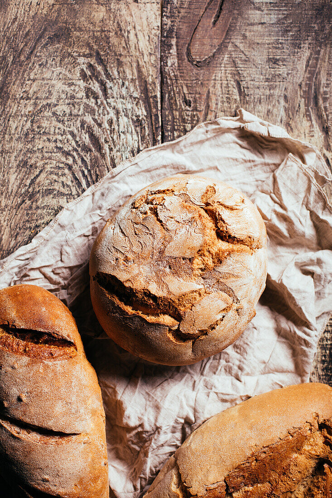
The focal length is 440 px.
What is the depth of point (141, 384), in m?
0.567
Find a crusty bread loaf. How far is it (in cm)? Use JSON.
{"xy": [179, 269], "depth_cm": 48.2}
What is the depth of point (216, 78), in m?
0.620
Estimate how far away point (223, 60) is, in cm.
61.9
